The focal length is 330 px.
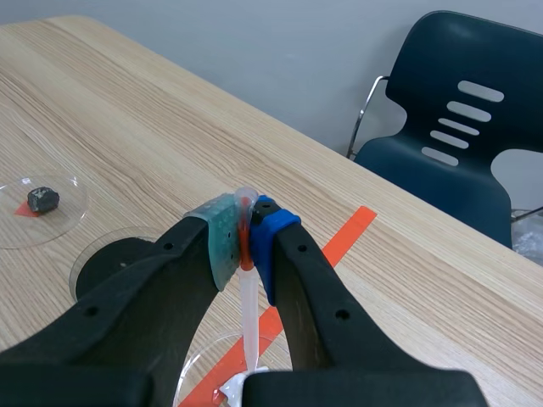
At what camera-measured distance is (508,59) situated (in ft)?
2.442

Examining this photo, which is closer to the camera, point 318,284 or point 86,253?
point 318,284

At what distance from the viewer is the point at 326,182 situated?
0.390m

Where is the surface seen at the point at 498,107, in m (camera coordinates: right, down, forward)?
(0.537, -0.230, 0.794)

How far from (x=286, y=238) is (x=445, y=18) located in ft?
2.955

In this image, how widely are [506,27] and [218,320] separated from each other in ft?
2.943

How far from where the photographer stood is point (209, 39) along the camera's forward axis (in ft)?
3.008

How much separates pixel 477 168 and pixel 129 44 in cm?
90.9

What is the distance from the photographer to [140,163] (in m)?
0.370

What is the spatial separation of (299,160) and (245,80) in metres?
0.685

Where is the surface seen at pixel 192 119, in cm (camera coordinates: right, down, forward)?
(-11.2, -10.9, 44.1)

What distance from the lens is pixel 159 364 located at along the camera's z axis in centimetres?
7.5

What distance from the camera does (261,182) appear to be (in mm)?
375

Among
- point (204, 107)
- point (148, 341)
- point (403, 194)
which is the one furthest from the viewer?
point (204, 107)

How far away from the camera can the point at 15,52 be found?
50.2 centimetres

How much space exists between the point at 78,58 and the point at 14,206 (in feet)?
1.035

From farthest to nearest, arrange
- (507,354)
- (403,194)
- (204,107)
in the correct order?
(204,107), (403,194), (507,354)

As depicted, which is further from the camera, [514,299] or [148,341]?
[514,299]

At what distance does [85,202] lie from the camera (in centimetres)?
32.2

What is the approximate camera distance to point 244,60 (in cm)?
95.8

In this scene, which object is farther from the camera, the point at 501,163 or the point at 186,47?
the point at 501,163

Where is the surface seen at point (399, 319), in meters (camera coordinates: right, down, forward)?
(0.105, 0.100, 0.282)

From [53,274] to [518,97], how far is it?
36.94 inches
